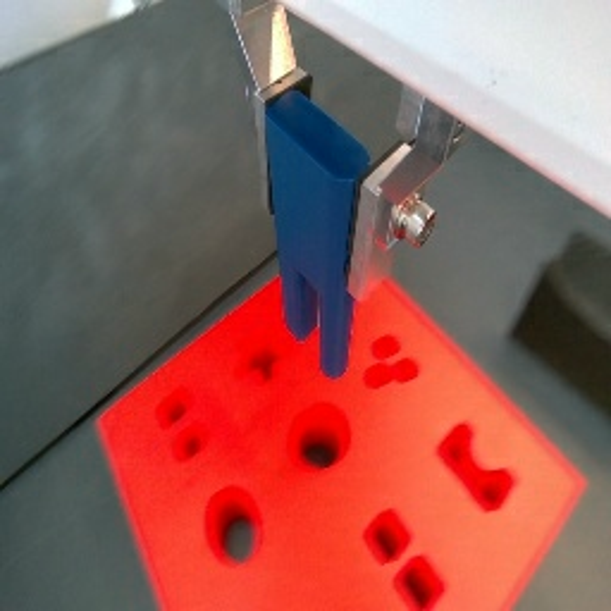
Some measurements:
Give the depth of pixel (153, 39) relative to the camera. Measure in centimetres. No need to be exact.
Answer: 34
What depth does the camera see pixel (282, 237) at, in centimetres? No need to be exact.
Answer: 16
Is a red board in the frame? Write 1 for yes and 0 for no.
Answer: 1
